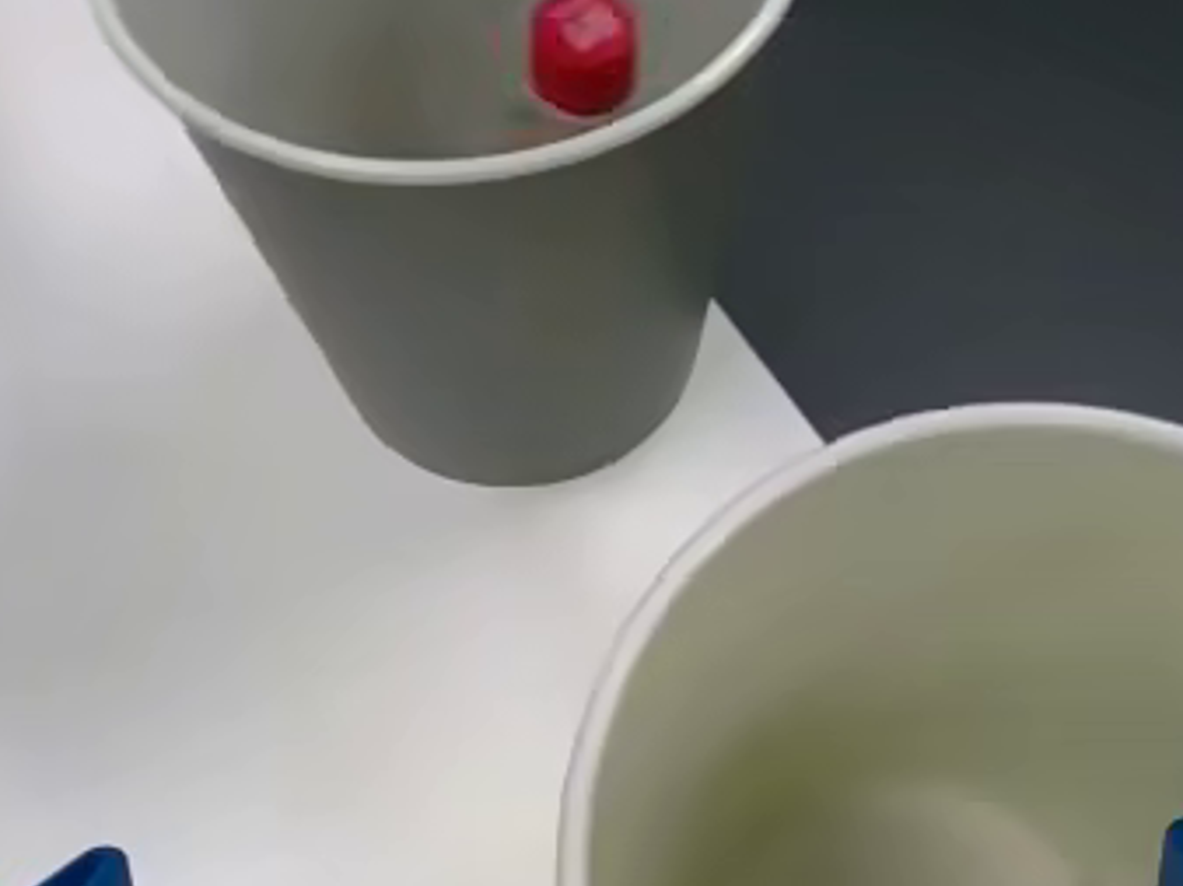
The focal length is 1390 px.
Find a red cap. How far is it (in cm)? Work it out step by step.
Position in the image: (579, 50)
Endpoints: (530, 52), (635, 52)
Apparent span = 635 - 530 = 105 px
Real span: about 3.2 cm
Depth = focal length * real span / apparent span = 1390 * 3.2 / 105 = 42.4 cm
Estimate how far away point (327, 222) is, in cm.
37.9
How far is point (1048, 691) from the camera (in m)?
0.42
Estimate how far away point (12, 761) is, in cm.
51.6
